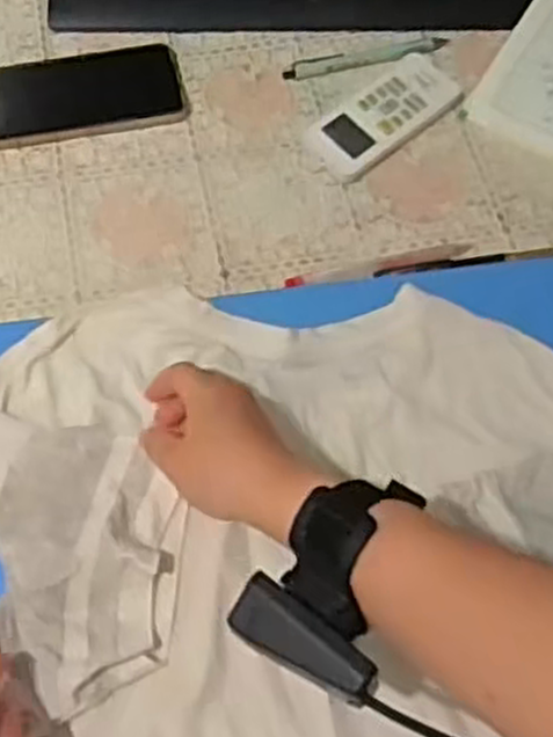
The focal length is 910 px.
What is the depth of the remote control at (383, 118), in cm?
71.8
